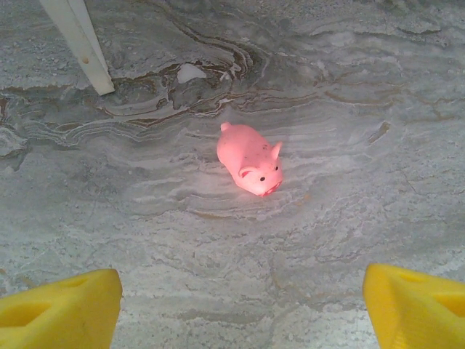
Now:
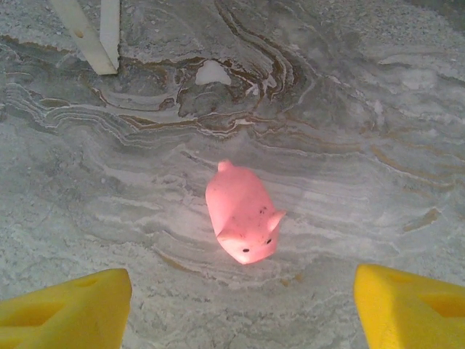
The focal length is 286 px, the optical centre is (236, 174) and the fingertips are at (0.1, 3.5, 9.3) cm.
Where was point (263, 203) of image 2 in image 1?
[263, 142]
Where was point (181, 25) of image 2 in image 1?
[152, 44]
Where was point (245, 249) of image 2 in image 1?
[261, 178]
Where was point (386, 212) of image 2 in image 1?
[352, 134]
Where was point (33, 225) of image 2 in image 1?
[84, 222]
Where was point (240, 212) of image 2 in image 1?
[249, 152]
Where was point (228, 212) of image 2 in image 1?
[240, 155]
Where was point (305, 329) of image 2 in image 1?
[325, 232]
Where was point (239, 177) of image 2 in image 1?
[240, 130]
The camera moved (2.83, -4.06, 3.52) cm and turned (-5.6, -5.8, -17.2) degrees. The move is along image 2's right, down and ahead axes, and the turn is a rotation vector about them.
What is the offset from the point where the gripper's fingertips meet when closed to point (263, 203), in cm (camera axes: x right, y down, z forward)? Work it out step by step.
Match in image 1: (263, 142)
Lens distortion: small
Corrected for the turn = (263, 142) rotated by (5.6, 5.8, 17.2) degrees = (306, 127)
Disparity in y = 127 − 203 = -76 px
Pixels from centre = 127 − 174 = -47 px
Depth = (focal length × move down − pixels from centre × move ahead) / disparity = (286 × (-4.06) − (-47) × 3.52) / (-76) = (-1161.16 − (-165.44)) / (-76) = -995.72 / (-76) = 13.1 cm
Right of the camera = (x − centre x) × depth / focal length = (263 − 236) × 13.1 / 286 = 1.2 cm
Down from the camera = (y − centre y) × depth / focal length = (203 − 174) × 13.1 / 286 = 1.3 cm
Offset = (right, down, depth) − fingertips = (1.2, 1.3, 13.1) − (0.1, 3.5, 9.3) = (1.1, -2.2, 3.8) cm
Between the fingers? no
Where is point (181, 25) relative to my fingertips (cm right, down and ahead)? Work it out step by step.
Match in image 1: (152, 44)
Lens distortion: small
Corrected for the turn = (152, 44) rotated by (5.6, 5.8, 17.2) degrees = (226, -4)
Disparity in x = 226 − 181 = 45 px
Pixels from centre = 226 − 236 = -10 px
Depth = (focal length × move right − pixels from centre × move ahead) / disparity = (286 × 2.83 − (-10) × 3.52) / 45 = (809.38 − (-35.2)) / 45 = 844.58 / 45 = 18.8 cm
Right of the camera = (x − centre x) × depth / focal length = (181 − 236) × 18.8 / 286 = -3.6 cm
Down from the camera = (y − centre y) × depth / focal length = (25 − 174) × 18.8 / 286 = -9.8 cm
Offset = (right, down, depth) − fingertips = (-3.6, -9.8, 18.8) − (0.1, 3.5, 9.3) = (-3.7, -13.3, 9.5) cm
Between the fingers? no
